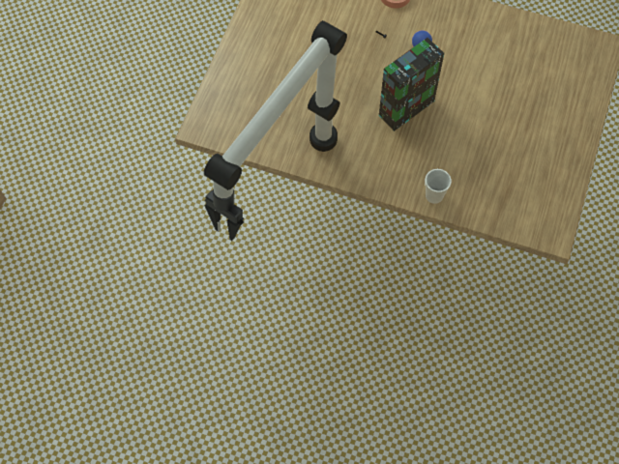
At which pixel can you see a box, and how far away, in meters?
[410,83], 2.336 meters

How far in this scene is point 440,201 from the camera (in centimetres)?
241.6

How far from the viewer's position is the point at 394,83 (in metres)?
2.325

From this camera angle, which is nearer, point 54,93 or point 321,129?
point 321,129

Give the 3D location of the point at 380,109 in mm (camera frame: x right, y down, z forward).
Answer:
(189, -326, 2489)

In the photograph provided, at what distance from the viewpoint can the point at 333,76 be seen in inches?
87.05

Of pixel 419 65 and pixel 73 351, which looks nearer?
pixel 419 65

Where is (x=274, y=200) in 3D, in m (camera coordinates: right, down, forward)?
(-0.131, -0.116, 3.461)

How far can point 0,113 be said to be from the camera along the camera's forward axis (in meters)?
3.628

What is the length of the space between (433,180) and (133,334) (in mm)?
1354

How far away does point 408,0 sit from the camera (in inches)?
105.08

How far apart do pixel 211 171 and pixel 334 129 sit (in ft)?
1.887

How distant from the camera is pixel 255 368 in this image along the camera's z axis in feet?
10.489

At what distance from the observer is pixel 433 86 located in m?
2.456

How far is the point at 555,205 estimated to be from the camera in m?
2.410

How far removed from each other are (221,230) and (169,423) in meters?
0.724

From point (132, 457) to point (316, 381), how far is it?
66.0cm

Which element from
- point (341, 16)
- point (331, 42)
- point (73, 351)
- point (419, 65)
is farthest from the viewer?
point (73, 351)
